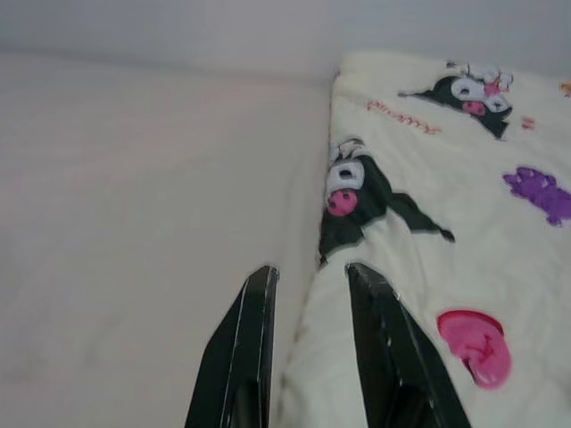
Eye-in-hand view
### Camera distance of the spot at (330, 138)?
Somewhere near 25.4 in.

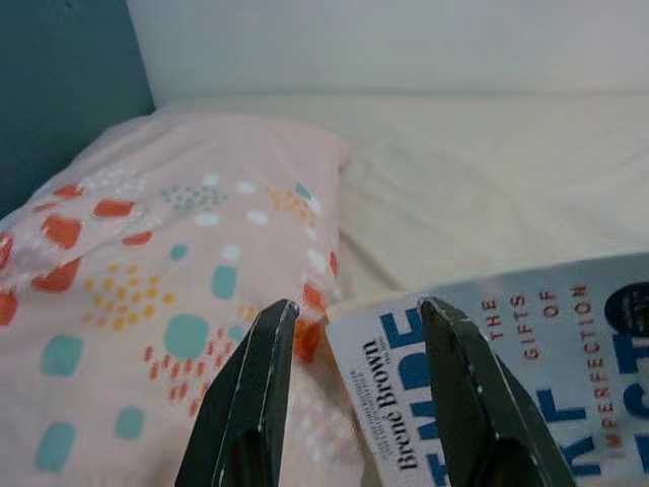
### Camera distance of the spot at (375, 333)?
Somewhere near 10.4 in.

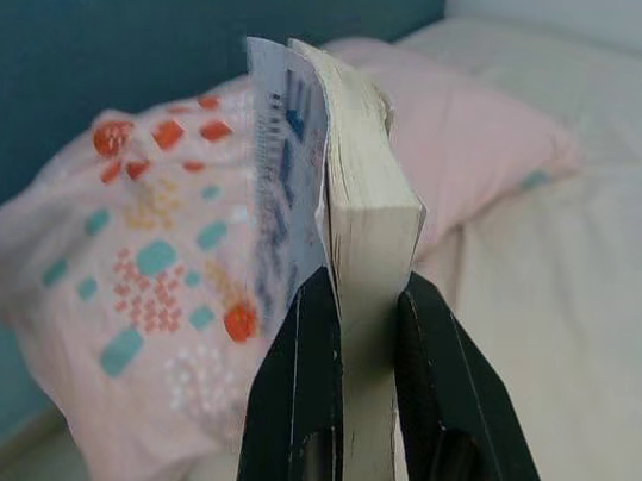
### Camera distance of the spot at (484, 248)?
Somewhere near 20.8 in.

